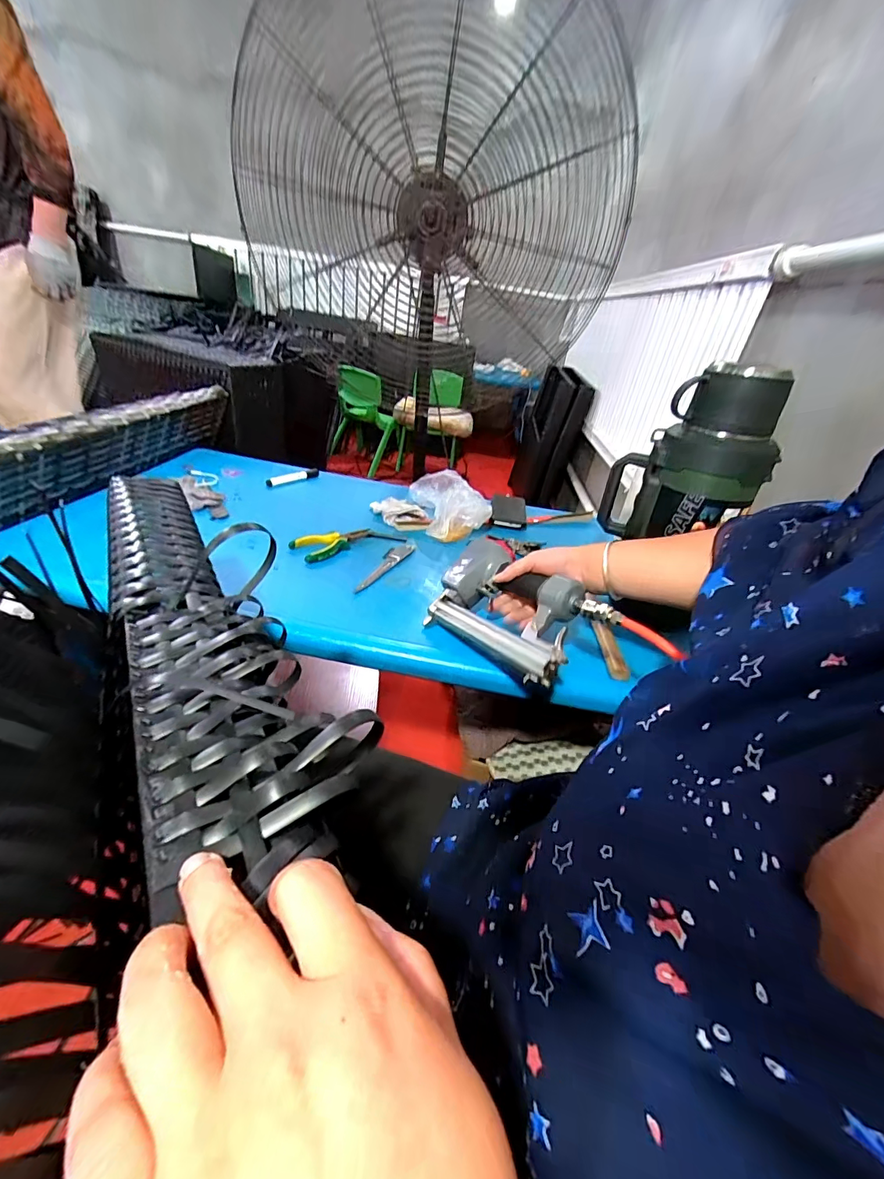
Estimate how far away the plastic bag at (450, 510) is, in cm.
91.7
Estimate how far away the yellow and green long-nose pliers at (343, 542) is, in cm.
80.0
